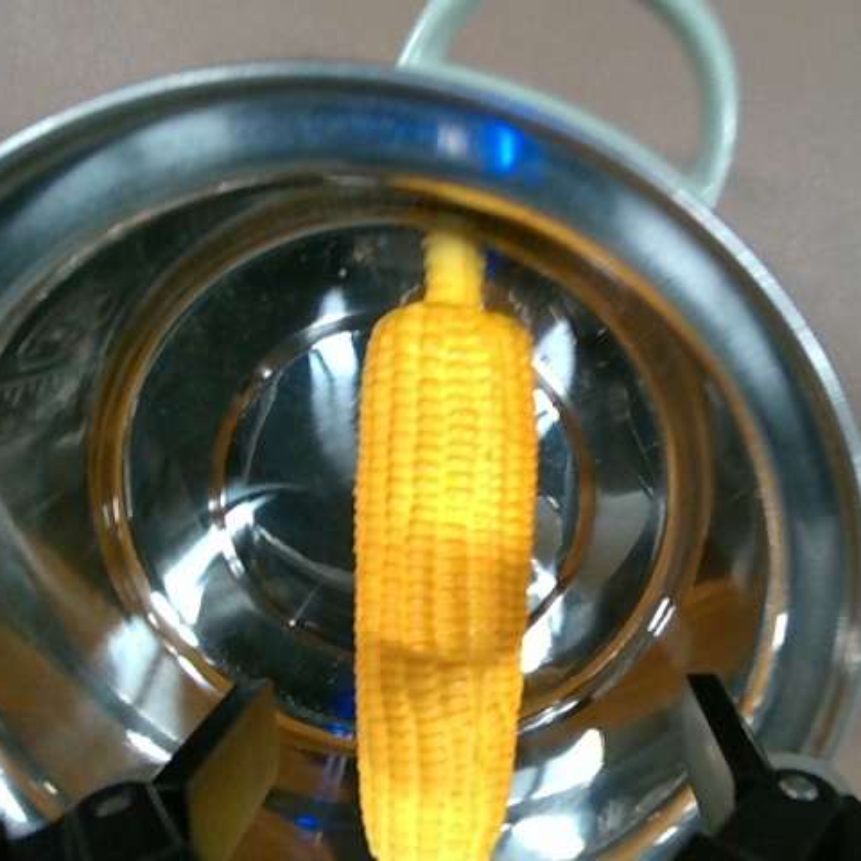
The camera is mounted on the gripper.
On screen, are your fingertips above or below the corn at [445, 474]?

below

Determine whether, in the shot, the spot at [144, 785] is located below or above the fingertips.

below

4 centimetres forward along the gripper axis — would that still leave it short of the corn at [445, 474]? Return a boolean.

false

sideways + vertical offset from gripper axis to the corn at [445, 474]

left: 1.0 centimetres, up: 4.8 centimetres

